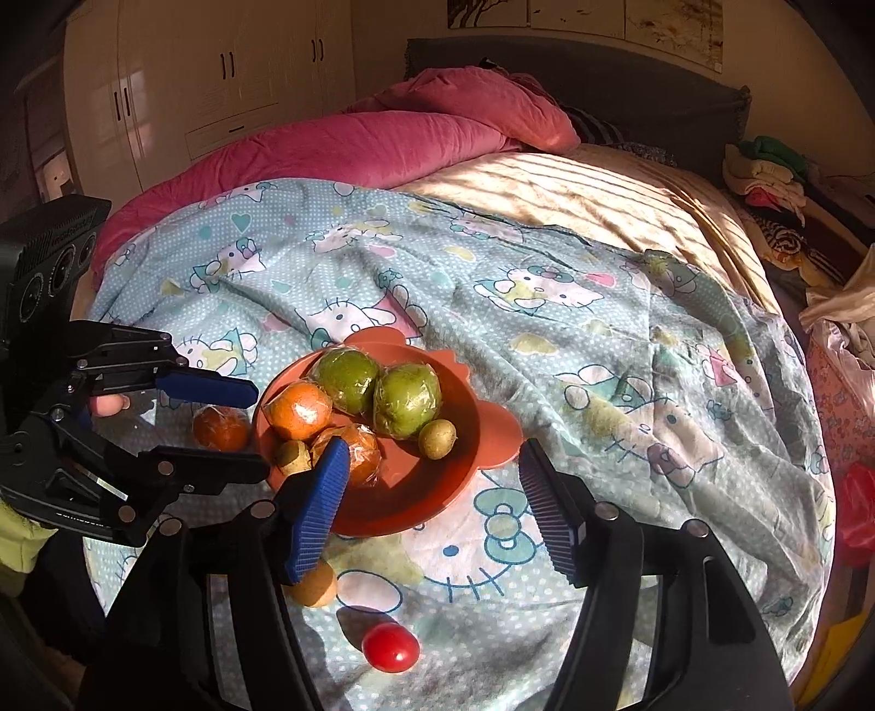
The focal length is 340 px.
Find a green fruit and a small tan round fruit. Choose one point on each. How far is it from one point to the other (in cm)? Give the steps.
Green fruit: pixel (408, 391), depth: about 19.3 cm
Small tan round fruit: pixel (438, 435), depth: about 18.5 cm
Offset in the image plane: about 3.0 cm
Depth offset = 19.3 - 18.5 = 0.8 cm
Total distance = sqrt(offset in the image plane^2 + depth offset^2) = sqrt(3.0^2 + 0.8^2) = 3.1 cm
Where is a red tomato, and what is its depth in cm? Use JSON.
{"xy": [390, 647], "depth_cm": 10.6}
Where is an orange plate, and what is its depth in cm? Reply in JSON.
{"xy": [414, 490], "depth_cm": 18.0}
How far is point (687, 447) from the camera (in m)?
0.163
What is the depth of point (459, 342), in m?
0.240
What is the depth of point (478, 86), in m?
0.678
